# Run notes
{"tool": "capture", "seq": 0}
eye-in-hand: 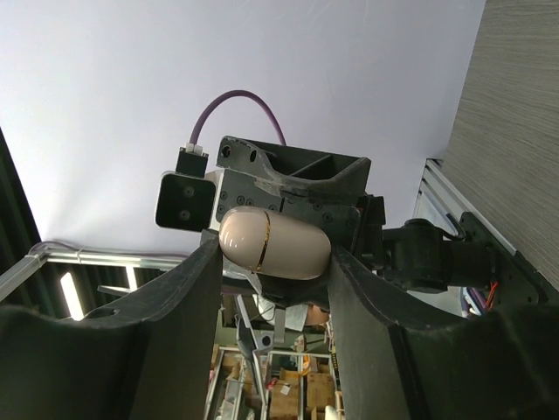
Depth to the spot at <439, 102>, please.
25.9 inches

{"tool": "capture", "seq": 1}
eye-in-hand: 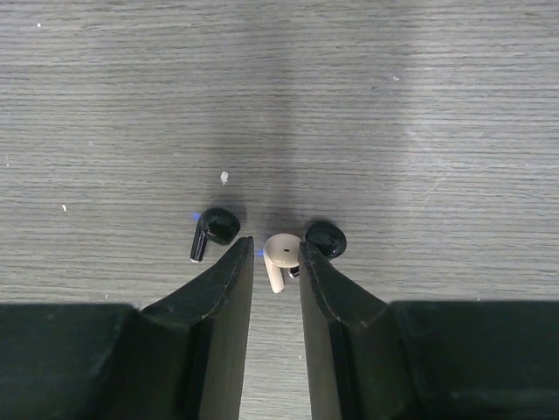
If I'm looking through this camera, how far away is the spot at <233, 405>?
3.8 inches

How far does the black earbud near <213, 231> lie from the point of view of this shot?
5.8 inches

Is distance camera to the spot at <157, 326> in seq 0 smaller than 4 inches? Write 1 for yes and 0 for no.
1

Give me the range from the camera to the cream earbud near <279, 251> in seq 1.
6.1 inches

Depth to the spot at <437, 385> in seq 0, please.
2.0 inches

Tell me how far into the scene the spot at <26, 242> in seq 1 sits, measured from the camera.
6.6 inches

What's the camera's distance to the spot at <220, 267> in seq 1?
4.3 inches

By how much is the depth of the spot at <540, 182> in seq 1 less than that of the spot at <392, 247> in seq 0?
11.7 inches

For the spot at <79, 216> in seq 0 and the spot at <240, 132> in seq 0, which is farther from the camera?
the spot at <79, 216> in seq 0

